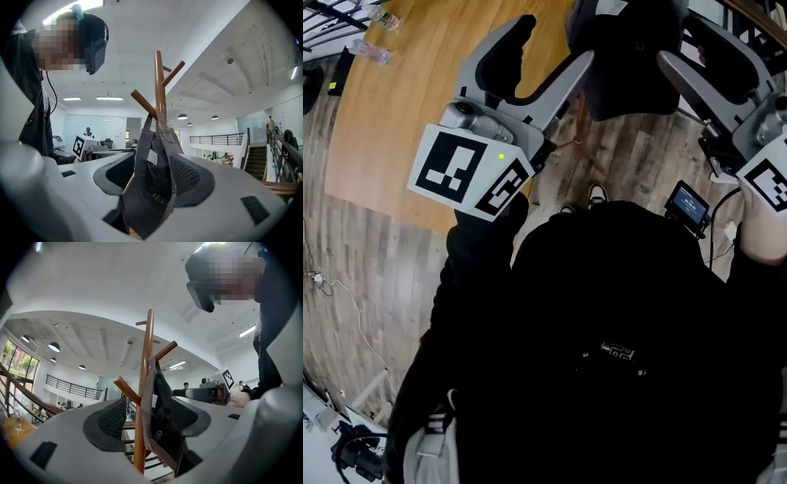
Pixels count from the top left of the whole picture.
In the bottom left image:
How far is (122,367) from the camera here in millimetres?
6287

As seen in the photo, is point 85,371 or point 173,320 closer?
point 173,320

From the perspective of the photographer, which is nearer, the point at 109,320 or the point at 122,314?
the point at 109,320

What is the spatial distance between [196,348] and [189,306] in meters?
1.23

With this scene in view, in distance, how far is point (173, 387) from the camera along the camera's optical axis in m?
5.49

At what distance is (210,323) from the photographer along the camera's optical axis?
5.980 feet

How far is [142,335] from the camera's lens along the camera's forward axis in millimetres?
1025

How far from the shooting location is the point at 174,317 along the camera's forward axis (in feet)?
5.34

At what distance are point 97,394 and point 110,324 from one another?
21.296 ft

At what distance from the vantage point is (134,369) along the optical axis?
6573mm

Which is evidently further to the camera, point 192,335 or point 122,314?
point 192,335

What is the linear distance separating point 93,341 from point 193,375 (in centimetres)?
647.7

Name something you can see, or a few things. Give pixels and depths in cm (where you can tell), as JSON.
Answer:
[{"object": "dark cap", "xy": [164, 421]}, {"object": "wooden coat stand", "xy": [148, 350], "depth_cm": 21.8}]

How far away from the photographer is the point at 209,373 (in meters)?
3.37

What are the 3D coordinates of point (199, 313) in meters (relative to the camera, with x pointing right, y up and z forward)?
(1.460, 1.483, 1.643)

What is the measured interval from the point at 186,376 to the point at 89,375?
7.88m

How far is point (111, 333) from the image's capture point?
3000 mm

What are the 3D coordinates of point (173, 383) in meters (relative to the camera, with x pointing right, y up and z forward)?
(1.834, -1.651, 5.613)
